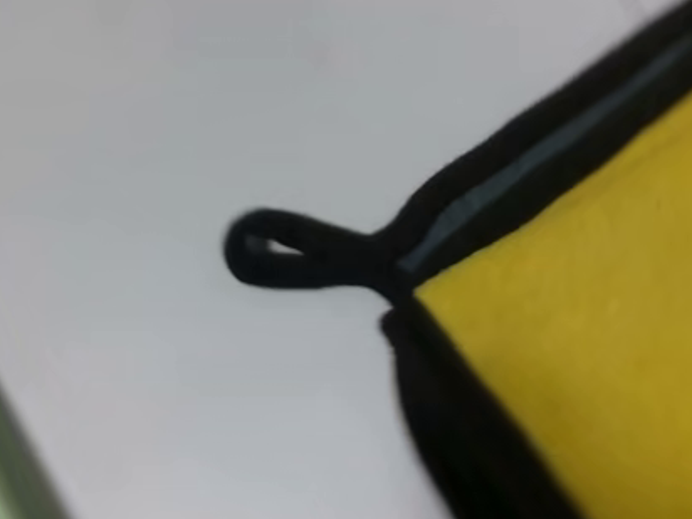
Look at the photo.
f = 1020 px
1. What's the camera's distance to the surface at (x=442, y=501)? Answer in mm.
238 mm
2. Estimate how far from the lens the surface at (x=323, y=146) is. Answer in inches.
10.8 in
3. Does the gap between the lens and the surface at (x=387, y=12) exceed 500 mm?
no
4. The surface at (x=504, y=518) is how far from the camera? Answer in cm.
23.0 cm
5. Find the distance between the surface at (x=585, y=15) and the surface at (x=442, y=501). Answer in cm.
12.6 cm
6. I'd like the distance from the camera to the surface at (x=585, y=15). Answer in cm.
26.3 cm
